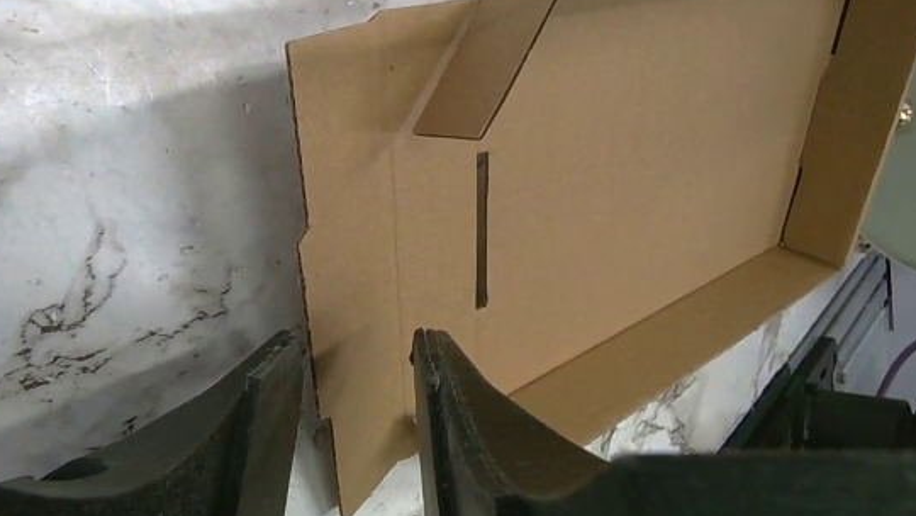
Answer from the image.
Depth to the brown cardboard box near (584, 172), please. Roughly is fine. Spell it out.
twenty-one centimetres
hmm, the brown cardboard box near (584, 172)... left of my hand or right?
right
